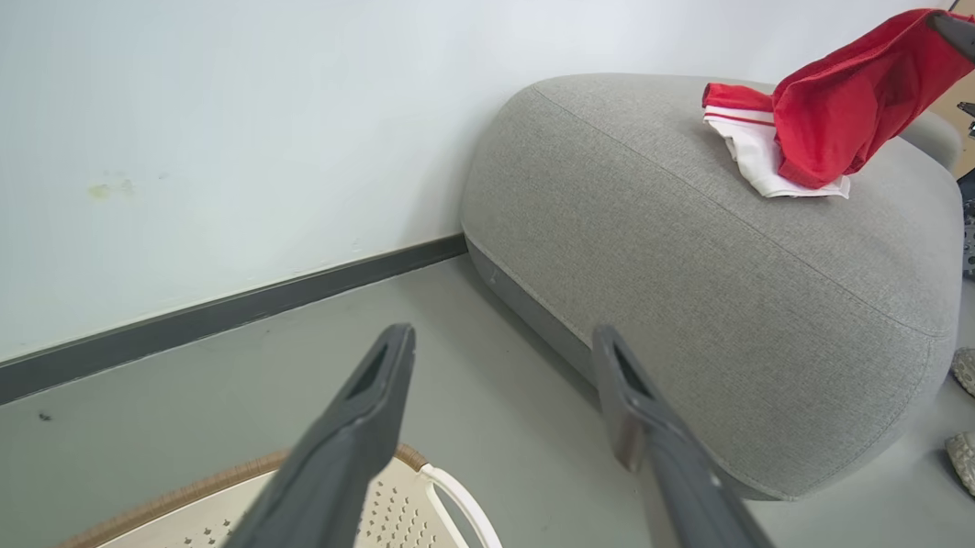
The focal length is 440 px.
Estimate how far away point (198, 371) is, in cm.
47.7
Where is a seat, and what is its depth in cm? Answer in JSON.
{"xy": [689, 249], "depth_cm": 42.0}
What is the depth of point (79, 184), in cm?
33.8
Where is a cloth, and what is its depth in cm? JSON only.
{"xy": [828, 110], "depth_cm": 39.5}
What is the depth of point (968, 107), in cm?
131.0
